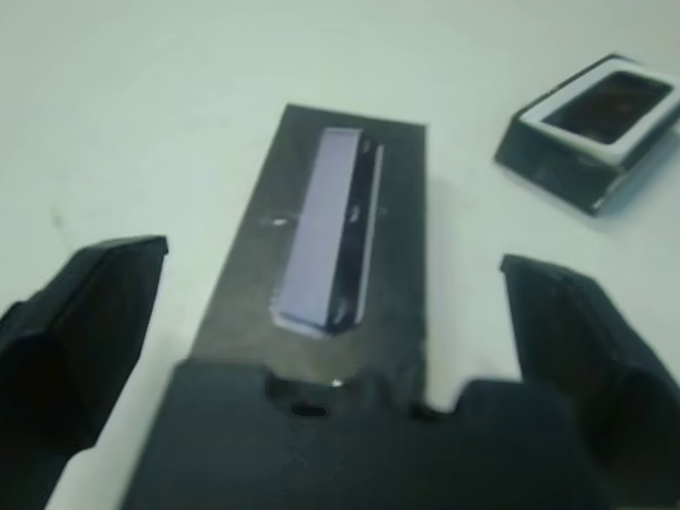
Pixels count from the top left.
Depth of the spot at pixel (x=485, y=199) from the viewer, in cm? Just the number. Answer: 18.3
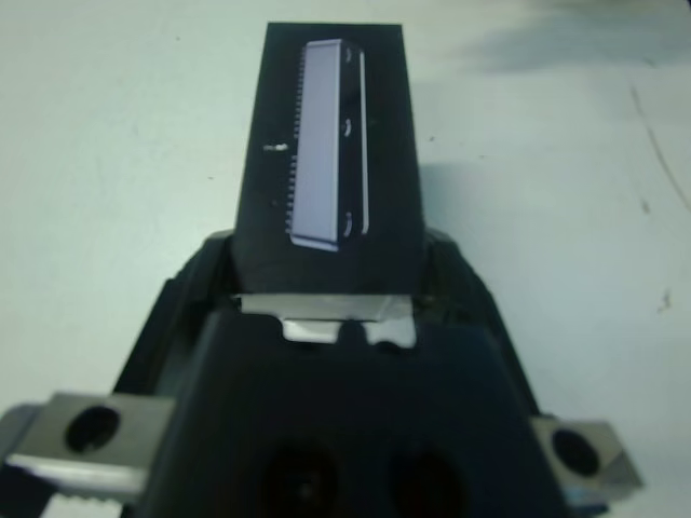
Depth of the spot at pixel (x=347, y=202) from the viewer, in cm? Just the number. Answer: 9.9
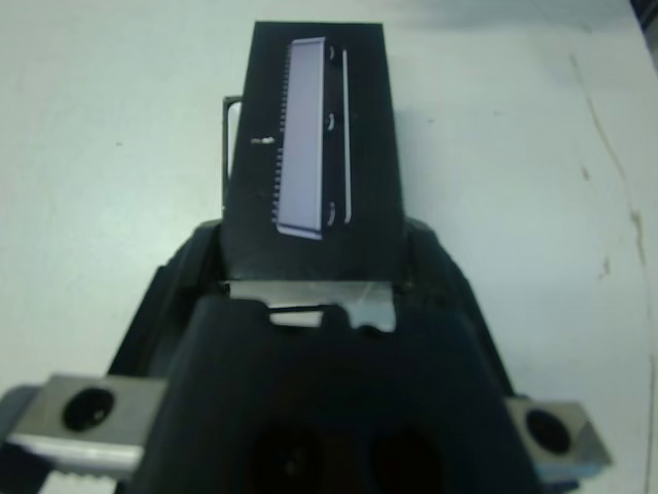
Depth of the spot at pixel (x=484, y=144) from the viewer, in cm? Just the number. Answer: 16.6
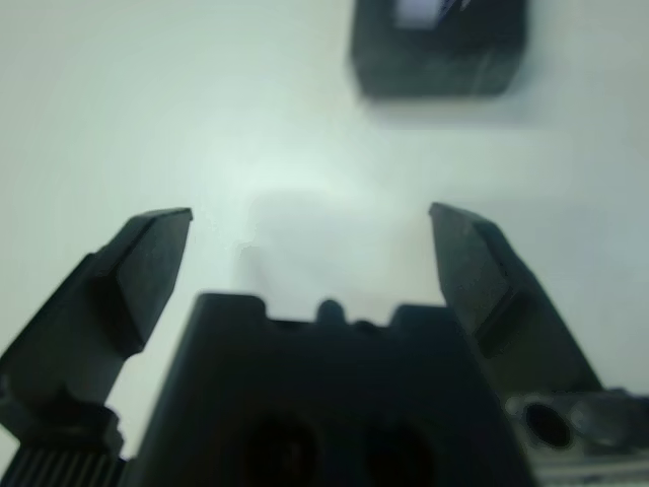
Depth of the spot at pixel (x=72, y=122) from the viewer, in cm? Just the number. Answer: 16.2
